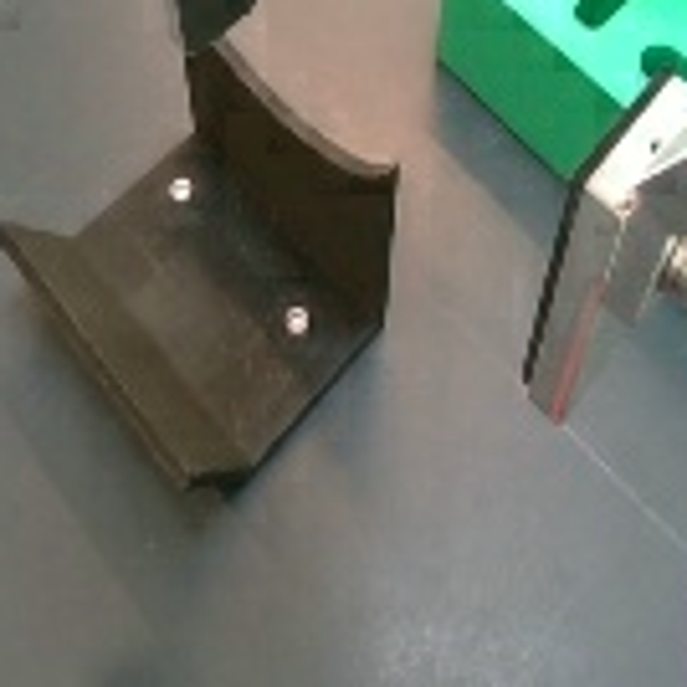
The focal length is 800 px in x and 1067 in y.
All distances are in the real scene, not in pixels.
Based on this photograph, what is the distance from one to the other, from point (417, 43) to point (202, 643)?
10.13 inches

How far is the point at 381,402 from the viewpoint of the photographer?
33.0cm

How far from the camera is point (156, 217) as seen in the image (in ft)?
1.178

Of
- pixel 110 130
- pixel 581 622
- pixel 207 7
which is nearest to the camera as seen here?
pixel 207 7

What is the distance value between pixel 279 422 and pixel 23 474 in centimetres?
10.2

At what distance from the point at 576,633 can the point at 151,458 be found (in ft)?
0.553

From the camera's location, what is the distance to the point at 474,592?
298 mm

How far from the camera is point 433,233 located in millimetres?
368

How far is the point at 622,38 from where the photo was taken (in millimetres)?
351

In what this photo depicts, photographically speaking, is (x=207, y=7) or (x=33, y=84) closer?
(x=207, y=7)

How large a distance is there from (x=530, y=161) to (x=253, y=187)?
0.443 ft

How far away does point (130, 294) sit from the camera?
0.342 metres

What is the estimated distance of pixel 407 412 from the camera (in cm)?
32.9

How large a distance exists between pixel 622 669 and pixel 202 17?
231mm

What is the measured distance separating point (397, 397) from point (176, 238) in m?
0.112

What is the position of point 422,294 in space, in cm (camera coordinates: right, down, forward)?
(3.5, -1.6, 35.4)

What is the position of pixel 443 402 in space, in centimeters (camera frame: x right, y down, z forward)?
(4.1, 1.8, 33.1)

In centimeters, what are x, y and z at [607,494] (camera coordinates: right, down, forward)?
(10.3, 4.4, 31.5)

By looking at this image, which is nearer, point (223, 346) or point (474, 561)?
point (474, 561)

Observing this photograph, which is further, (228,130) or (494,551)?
(228,130)

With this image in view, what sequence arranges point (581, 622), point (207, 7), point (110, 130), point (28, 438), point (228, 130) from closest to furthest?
point (207, 7)
point (581, 622)
point (28, 438)
point (228, 130)
point (110, 130)

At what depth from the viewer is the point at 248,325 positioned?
0.337 m

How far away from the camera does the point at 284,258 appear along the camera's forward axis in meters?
0.351
